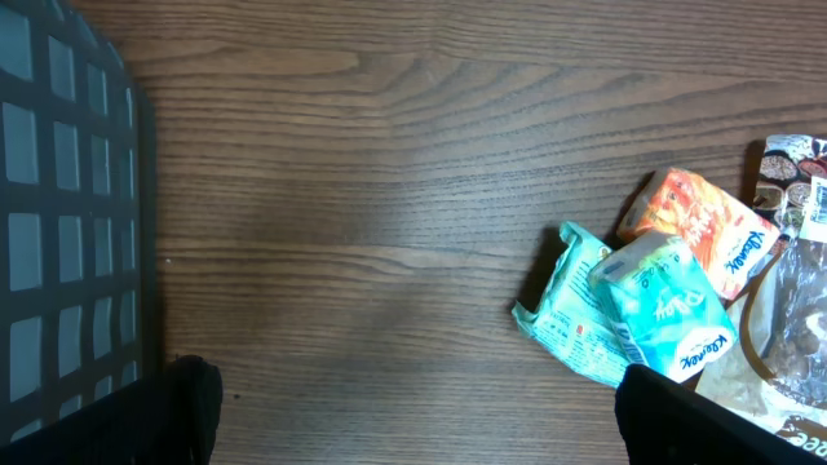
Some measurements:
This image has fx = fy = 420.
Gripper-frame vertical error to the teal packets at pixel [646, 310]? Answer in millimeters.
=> down: 62
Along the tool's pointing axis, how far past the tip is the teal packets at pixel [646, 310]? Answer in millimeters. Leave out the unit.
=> 110
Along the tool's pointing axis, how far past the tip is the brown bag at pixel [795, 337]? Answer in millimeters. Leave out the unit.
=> 126
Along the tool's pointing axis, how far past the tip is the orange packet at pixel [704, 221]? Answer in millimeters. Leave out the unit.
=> 158
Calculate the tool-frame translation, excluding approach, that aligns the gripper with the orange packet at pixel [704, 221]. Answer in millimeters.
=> right: 175, down: 32
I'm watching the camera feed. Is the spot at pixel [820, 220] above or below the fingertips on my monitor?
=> above
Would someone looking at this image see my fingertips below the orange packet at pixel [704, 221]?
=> yes
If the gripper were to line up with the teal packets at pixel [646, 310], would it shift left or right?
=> right
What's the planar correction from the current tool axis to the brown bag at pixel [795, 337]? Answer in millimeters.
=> right: 228, down: 94
